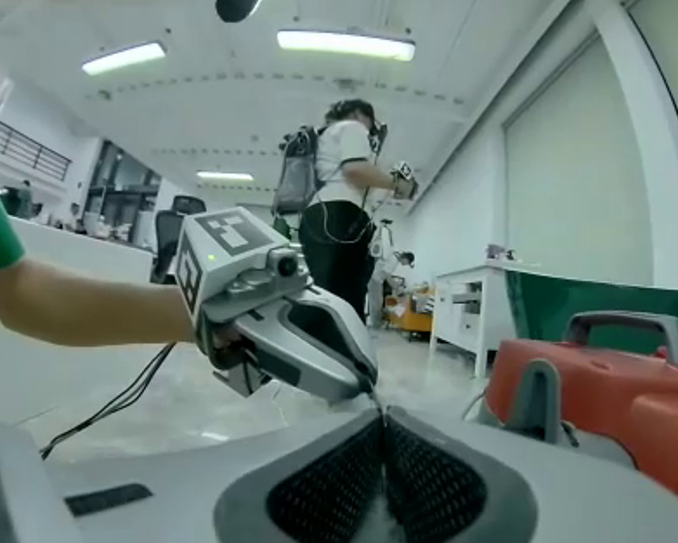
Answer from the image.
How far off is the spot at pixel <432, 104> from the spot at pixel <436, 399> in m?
The distance is about 3.15 metres.

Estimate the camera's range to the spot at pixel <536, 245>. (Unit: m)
Roughly 1.81 metres from the viewpoint.

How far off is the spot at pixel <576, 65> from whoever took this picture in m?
1.26 metres or so.

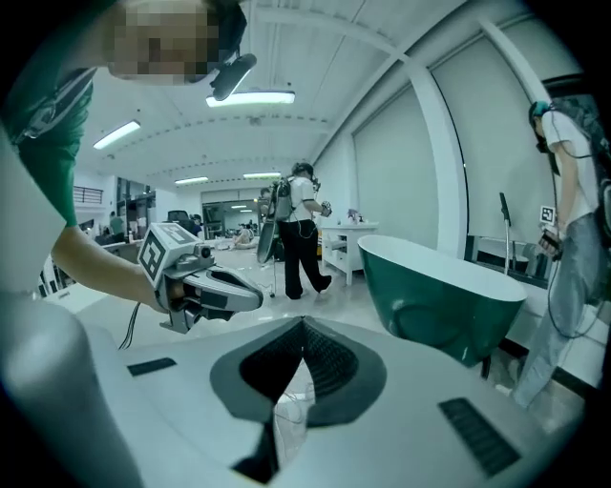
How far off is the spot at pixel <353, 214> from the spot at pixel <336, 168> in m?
The distance is about 1.32 metres.

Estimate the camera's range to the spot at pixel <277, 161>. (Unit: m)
Roughly 4.12 metres from the viewpoint.

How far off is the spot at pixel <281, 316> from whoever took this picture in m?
1.23 metres or so.

